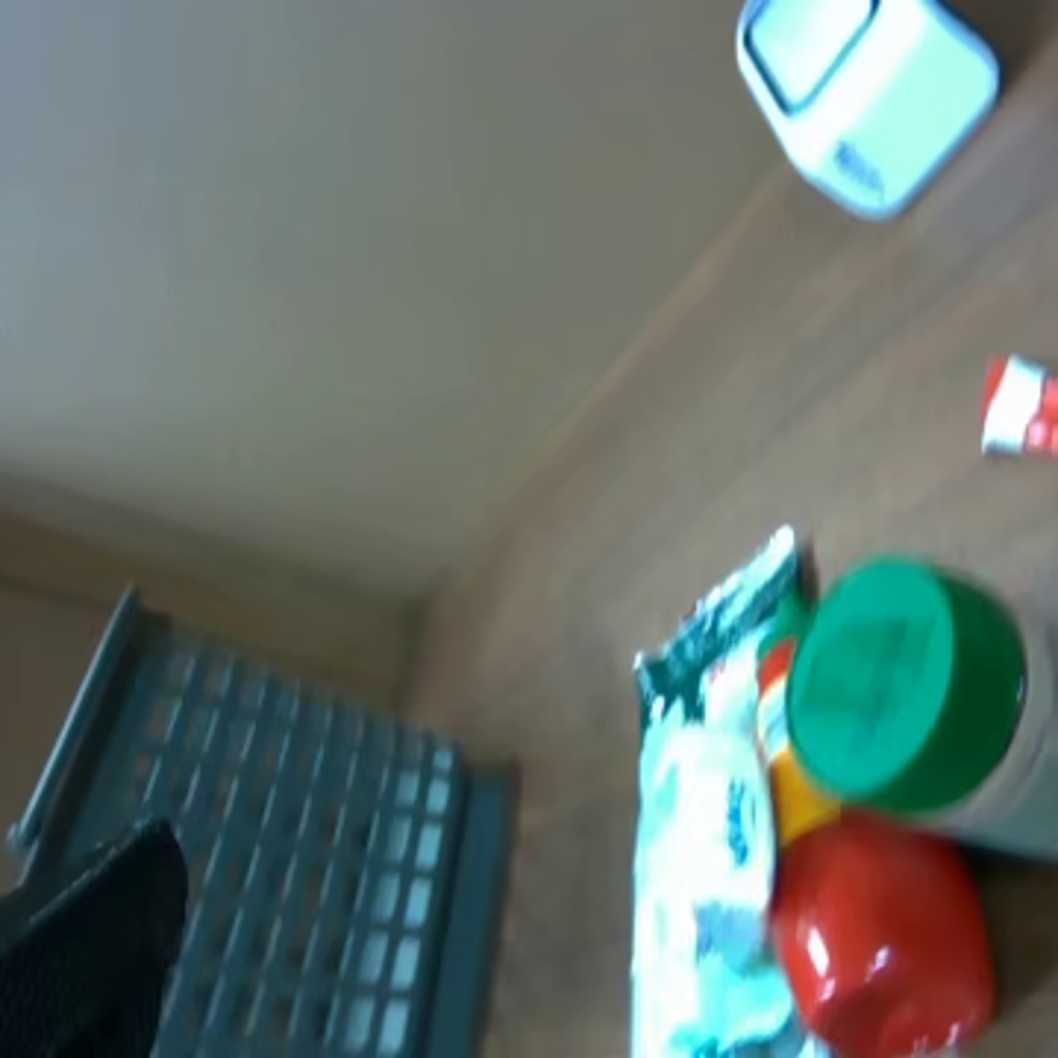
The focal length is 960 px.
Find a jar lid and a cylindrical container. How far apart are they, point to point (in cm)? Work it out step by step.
Jar lid: pixel (909, 659), depth ≈ 23.5 cm
Cylindrical container: pixel (977, 715), depth ≈ 22.3 cm
Difference across the image ≈ 1.7 cm
Depth difference = 23.5 - 22.3 = 1.2 cm
Straight-line distance = sqrt(difference across the image^2 + depth difference^2) = sqrt(1.7^2 + 1.2^2) = 2.1 cm
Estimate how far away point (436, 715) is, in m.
0.912
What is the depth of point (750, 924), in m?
0.285
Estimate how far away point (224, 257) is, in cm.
73.5
